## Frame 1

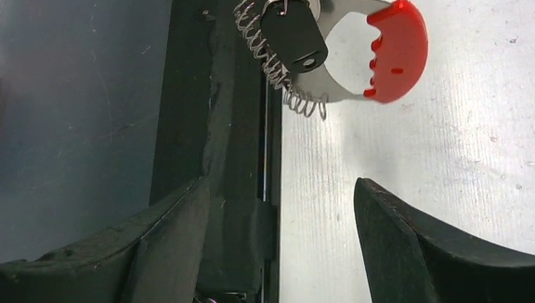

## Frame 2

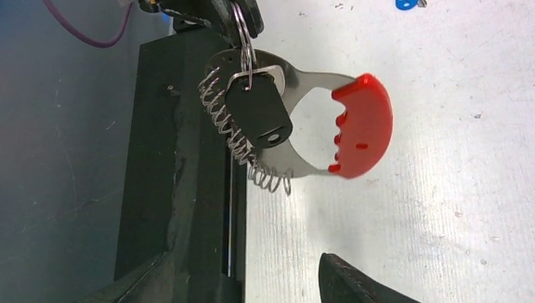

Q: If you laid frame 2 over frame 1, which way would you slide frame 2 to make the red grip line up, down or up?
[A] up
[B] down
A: [A] up
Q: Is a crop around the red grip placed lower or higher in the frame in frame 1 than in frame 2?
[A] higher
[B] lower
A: [A] higher
